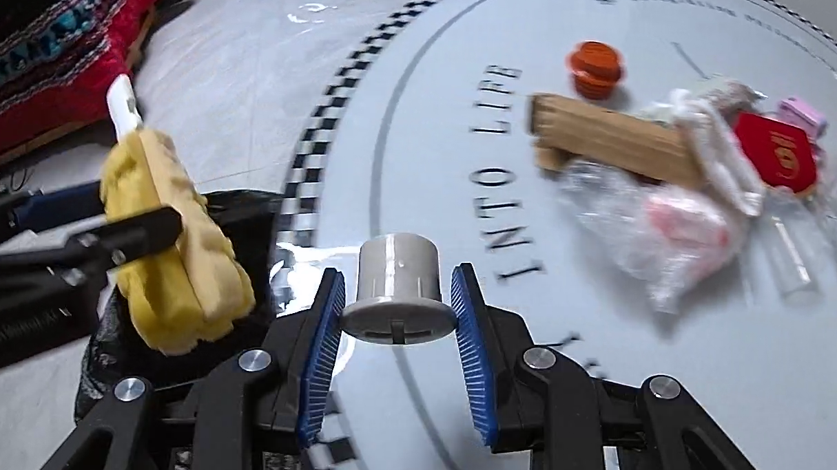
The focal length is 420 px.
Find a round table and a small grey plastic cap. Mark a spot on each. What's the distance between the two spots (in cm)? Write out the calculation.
Round table: pixel (656, 411), depth ≈ 5.7 cm
Small grey plastic cap: pixel (397, 289), depth ≈ 10.5 cm
Offset in the image plane ≈ 4.9 cm
Depth offset = 10.5 - 5.7 = 4.8 cm
Straight-line distance = √(offset in the image plane² + depth offset²) = √(4.9² + 4.8²) = 6.9 cm
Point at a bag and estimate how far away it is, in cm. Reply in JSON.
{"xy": [253, 220], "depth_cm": 49.8}
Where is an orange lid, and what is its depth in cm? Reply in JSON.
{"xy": [594, 69], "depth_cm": 26.7}
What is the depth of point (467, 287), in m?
0.105
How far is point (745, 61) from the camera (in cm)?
31.5
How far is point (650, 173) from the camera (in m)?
0.188
